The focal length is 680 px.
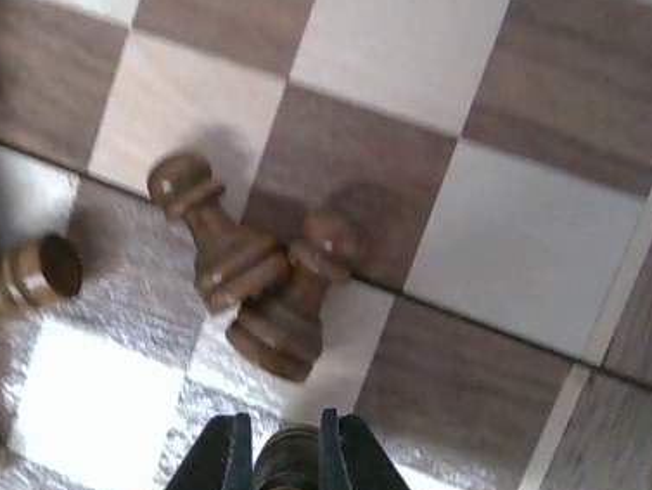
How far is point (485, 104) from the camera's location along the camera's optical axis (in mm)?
112

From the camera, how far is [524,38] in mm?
110

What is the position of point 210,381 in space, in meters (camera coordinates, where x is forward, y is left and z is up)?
(0.125, 0.021, -0.025)

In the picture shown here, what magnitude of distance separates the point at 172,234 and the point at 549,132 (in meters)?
0.067

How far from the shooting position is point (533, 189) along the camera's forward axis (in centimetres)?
11.3

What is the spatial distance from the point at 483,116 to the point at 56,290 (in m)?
0.078

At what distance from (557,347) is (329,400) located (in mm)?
40

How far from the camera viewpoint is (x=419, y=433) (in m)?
0.121

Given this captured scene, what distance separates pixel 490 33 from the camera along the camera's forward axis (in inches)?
4.35

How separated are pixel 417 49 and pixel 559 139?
0.089 feet

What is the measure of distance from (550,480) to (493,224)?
0.045 metres

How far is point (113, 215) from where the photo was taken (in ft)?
0.402

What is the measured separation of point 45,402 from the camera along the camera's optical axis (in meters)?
0.130

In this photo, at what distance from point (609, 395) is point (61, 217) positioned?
10.1 centimetres

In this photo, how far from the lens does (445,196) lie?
0.376 ft

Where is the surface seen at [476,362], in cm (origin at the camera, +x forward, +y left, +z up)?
(11.8, -2.5, -2.0)

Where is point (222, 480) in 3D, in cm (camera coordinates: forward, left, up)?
(7.2, 1.1, -2.5)

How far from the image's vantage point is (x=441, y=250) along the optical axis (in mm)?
116
